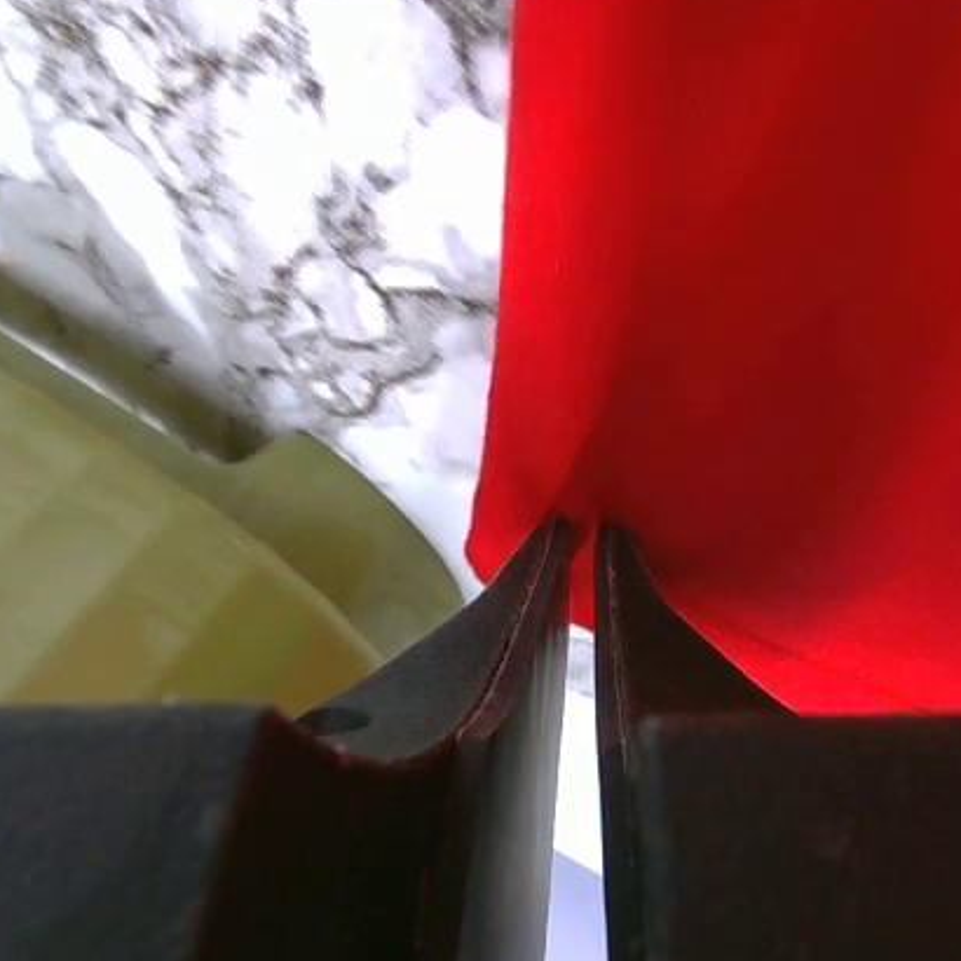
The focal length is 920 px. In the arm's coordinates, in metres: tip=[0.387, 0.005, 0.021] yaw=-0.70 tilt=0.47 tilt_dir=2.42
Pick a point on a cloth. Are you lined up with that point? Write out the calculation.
Cloth: at (931, 254)
Spot straight below the gripper: (595, 517)
Offset right in the picture ≈ 0.038 m
Offset up in the picture ≈ 0.068 m
Picture right, in the arm's axes = (cos(yaw), sin(yaw)) = (cos(-0.70), sin(-0.70)) = (0.765, -0.644)
Picture up, in the arm's axes = (-sin(yaw), cos(yaw)) = (0.644, 0.765)
Move = offset right × picture right + offset up × picture up = 0.038 × (0.765, -0.644) + 0.068 × (0.644, 0.765) = (0.073, 0.028) m
Goal = tip + move = (0.387, 0.005) + (0.073, 0.028) = (0.460, 0.033) m
Length of the move = √(0.073² + 0.028²) = 0.078 m
Lined up (within 0.02 m)? 0.078 ≥ 0.02, so no
